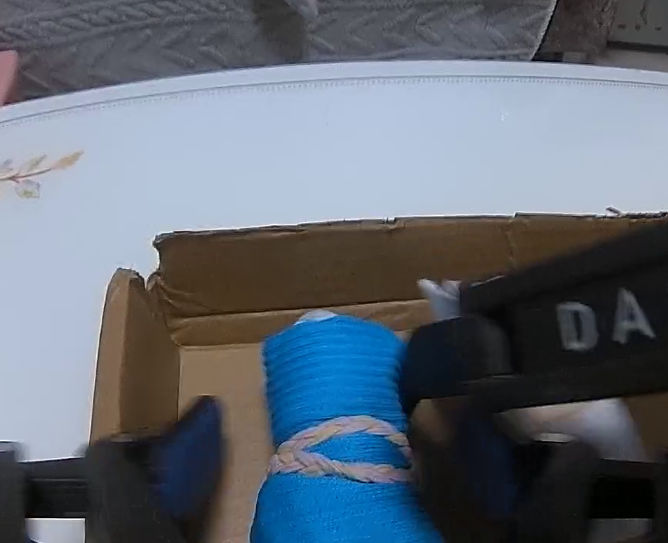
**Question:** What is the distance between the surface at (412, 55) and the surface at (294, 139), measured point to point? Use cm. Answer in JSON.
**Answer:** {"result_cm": 79.2}

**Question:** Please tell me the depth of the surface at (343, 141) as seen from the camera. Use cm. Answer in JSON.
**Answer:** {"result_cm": 26.4}

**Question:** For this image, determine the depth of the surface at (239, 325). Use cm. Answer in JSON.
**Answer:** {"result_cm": 18.9}

